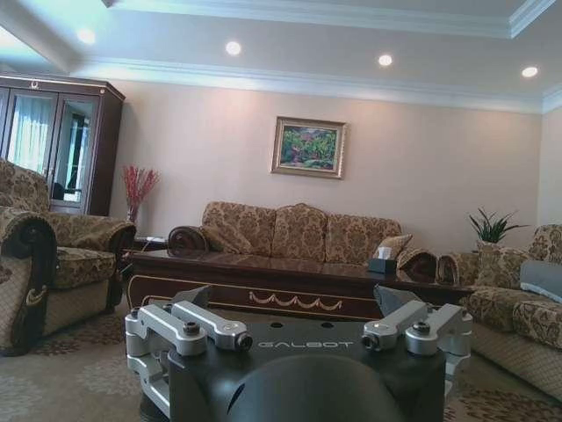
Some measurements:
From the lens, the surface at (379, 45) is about 320.6 cm away.
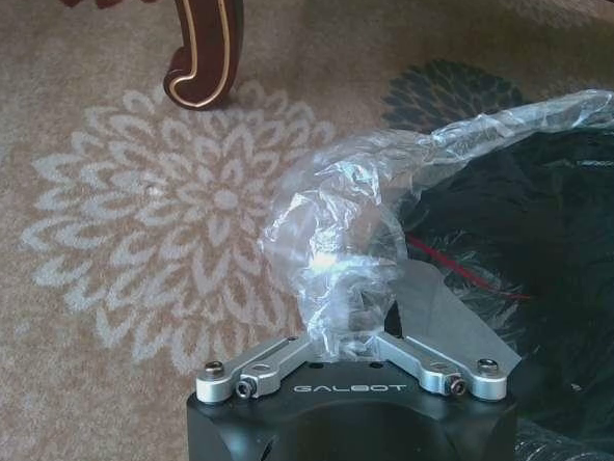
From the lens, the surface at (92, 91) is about 57.4 cm away.
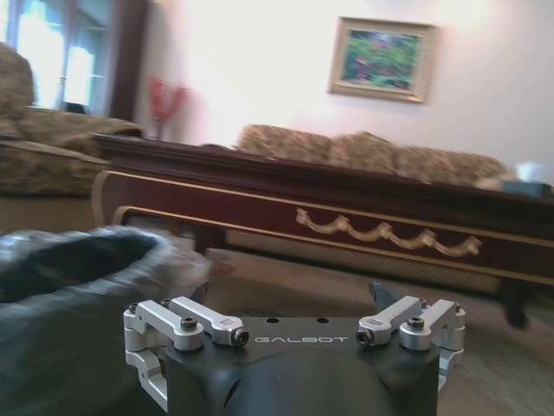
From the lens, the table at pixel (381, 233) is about 87.8 cm away.
